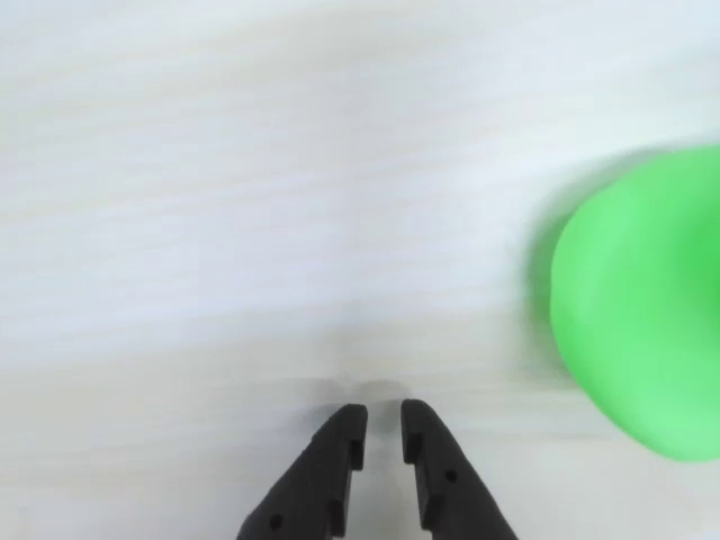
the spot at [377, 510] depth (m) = 0.11
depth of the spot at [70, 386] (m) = 0.12
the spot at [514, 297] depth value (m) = 0.10
